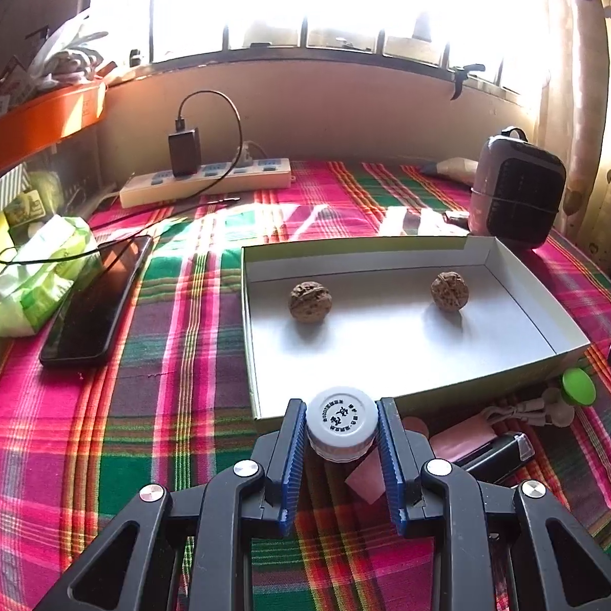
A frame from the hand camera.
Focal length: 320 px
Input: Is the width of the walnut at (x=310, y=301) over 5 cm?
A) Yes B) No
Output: B) No
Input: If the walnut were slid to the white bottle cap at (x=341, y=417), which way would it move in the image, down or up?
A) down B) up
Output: A) down
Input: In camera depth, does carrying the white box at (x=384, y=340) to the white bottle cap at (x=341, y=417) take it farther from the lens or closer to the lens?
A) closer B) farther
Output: A) closer
